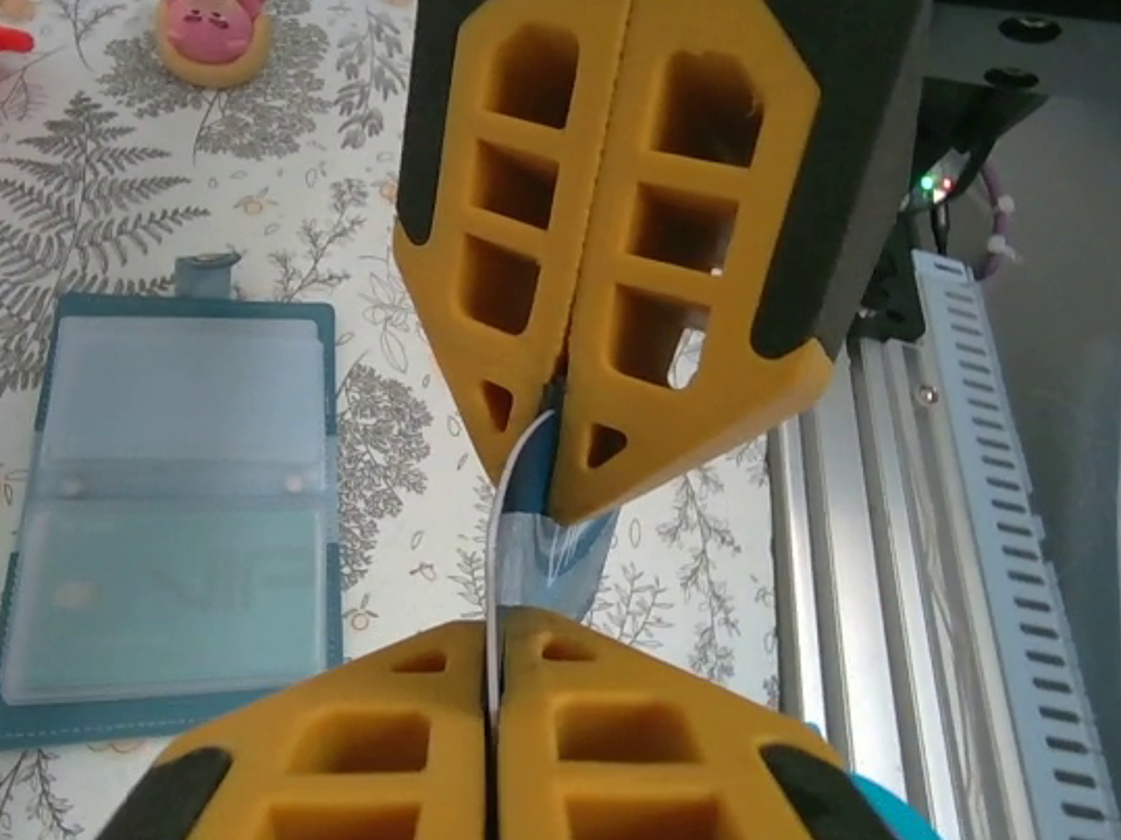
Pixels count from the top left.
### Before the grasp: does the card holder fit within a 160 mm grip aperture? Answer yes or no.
yes

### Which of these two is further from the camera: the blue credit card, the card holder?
The card holder.

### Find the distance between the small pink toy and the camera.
366 mm from the camera.

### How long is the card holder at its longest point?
It's 156 mm long.

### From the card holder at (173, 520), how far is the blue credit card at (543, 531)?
That's roughly 207 mm.

